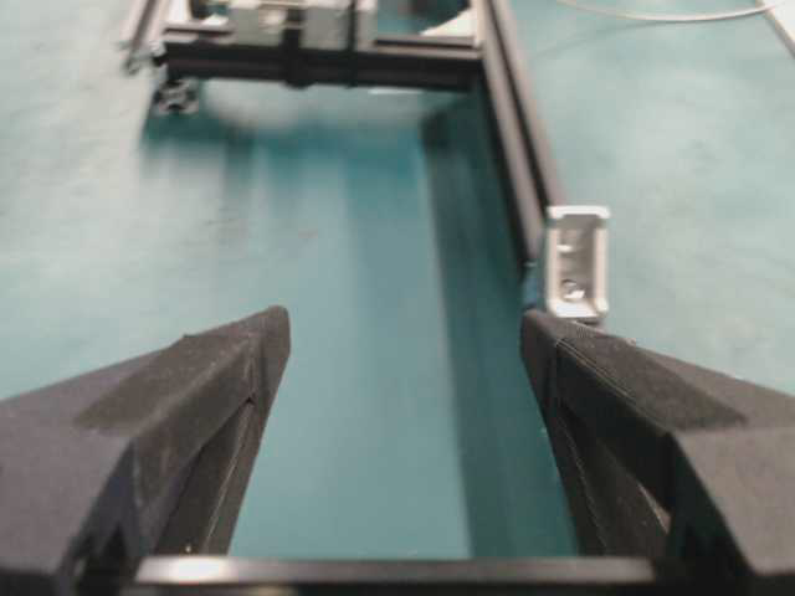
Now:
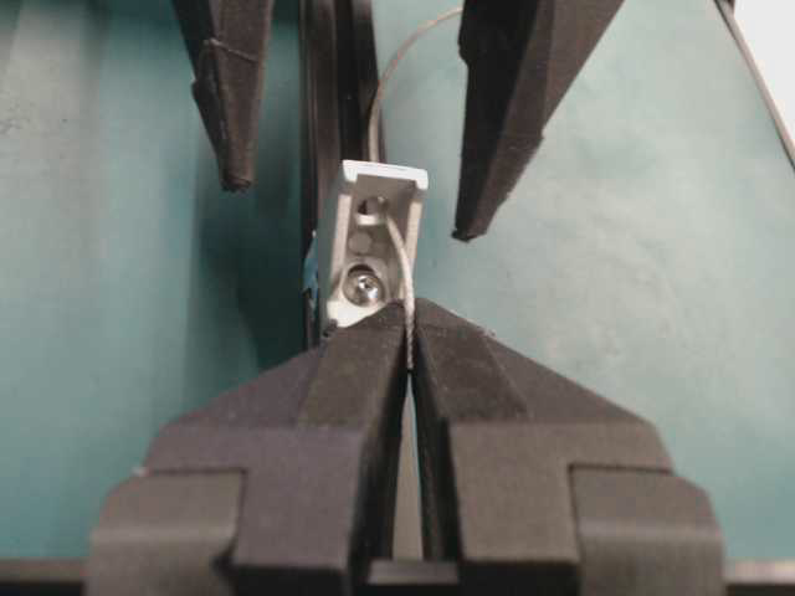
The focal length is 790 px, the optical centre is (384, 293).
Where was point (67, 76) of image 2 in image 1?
[338, 196]
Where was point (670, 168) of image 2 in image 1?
[790, 205]
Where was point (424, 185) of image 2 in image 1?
[605, 216]
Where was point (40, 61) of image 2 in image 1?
[319, 189]
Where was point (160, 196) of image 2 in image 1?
[413, 264]
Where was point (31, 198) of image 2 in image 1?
[332, 273]
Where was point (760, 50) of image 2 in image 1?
out of view
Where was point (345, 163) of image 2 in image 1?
[551, 209]
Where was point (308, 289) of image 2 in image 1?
[531, 303]
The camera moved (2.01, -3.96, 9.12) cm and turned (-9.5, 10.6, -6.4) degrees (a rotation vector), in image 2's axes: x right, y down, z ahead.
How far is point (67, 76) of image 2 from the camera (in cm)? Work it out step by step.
Same point in image 1: (338, 196)
Lens distortion: small
With the camera's turn undone = (338, 196) rotated by (9.5, -10.6, 6.4) degrees = (203, 41)
Disparity in x = 203 - 67 = 136 px
Pixels from centre = 203 - 384 = -181 px
Depth = (focal length * move right - pixels from centre * move ahead) / disparity = (790 * 2.01 - (-181) * 9.12) / 136 = (1587.9 - (-1650.72)) / 136 = 3238.62 / 136 = 23.8 cm
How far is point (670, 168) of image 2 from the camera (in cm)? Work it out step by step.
Same point in image 1: (790, 205)
Lens distortion: small
With the camera's turn undone = (790, 205) rotated by (9.5, -10.6, 6.4) degrees = (641, 117)
Disparity in y = 117 - 168 = -51 px
Pixels from centre = 117 - 293 = -176 px
Depth = (focal length * move down - pixels from centre * move ahead) / disparity = (790 * (-3.96) - (-176) * 9.12) / (-51) = (-3128.4 - (-1605.12)) / (-51) = -1523.28 / (-51) = 29.9 cm
